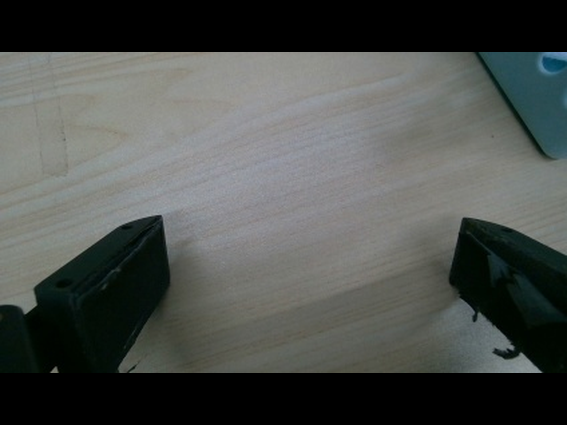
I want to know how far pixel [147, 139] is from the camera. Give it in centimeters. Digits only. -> 11.2
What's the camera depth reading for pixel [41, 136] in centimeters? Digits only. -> 11.2
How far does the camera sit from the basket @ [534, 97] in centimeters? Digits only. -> 10.2
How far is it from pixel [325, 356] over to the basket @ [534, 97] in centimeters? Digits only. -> 11.5
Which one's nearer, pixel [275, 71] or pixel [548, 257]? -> pixel [548, 257]
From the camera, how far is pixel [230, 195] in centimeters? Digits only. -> 10.5
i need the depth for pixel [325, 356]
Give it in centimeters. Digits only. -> 9.1
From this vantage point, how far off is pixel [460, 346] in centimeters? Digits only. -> 9.1
